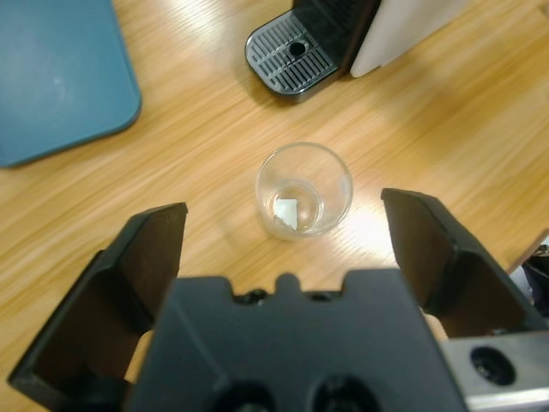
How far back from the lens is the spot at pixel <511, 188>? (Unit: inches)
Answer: The spot at pixel <511, 188> sits about 11.3 in away.
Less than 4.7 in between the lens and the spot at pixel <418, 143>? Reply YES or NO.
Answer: NO
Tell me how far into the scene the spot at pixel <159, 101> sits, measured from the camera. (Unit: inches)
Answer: Depth: 10.6 in.
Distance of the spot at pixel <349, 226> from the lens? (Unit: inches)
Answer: 10.5 in.
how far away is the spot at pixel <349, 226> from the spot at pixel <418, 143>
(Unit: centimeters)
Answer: Close to 12.5 cm.
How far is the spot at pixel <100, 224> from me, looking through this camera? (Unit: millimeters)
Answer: Around 248 mm.
